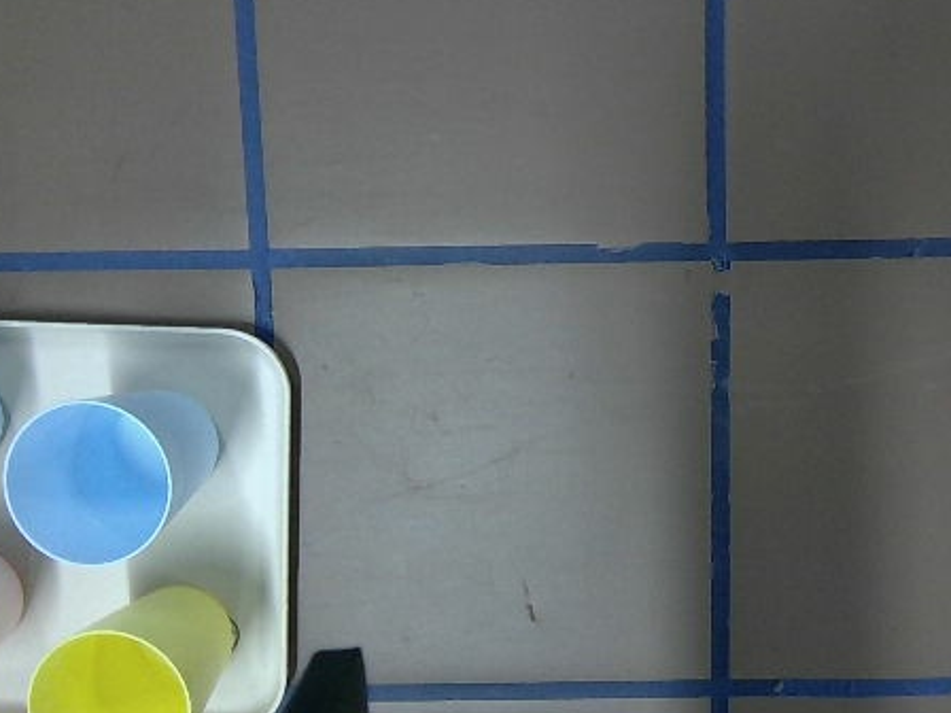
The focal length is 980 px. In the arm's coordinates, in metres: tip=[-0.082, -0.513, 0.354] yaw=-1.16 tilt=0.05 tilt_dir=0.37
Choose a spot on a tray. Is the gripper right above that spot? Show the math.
Tray: pixel (223, 546)
Where the gripper would land: (613, 379)
Error right in the picture ≈ -0.213 m
Error up in the picture ≈ -0.087 m
Picture right, in the arm's axes = (cos(yaw), sin(yaw)) = (cos(-1.16), sin(-1.16)) = (0.399, -0.917)
Picture up, in the arm's axes = (-sin(yaw), cos(yaw)) = (0.917, 0.399)
Move = error right * picture right + error up * picture up = -0.213 * (0.399, -0.917) + (-0.087) * (0.917, 0.399) = (-0.165, 0.161) m
Goal = tip + move = (-0.082, -0.513) + (-0.165, 0.161) = (-0.247, -0.352) m
Length of the move = sqrt((-0.165)^2 + 0.161^2) = 0.231 m
Lined up (within 0.02 m)? 0.231 >= 0.02, so no
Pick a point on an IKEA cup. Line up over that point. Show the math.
IKEA cup: pixel (100, 472)
Where the gripper would land: (613, 379)
Error right in the picture ≈ -0.264 m
Error up in the picture ≈ -0.040 m
Picture right, in the arm's axes = (cos(yaw), sin(yaw)) = (cos(-1.16), sin(-1.16)) = (0.399, -0.917)
Picture up, in the arm's axes = (-sin(yaw), cos(yaw)) = (0.917, 0.399)
Move = error right * picture right + error up * picture up = -0.264 * (0.399, -0.917) + (-0.040) * (0.917, 0.399) = (-0.142, 0.226) m
Goal = tip + move = (-0.082, -0.513) + (-0.142, 0.226) = (-0.224, -0.287) m
Length of the move = sqrt((-0.142)^2 + 0.226^2) = 0.267 m
Already lined up (within 0.02 m)? 0.267 >= 0.02, so no
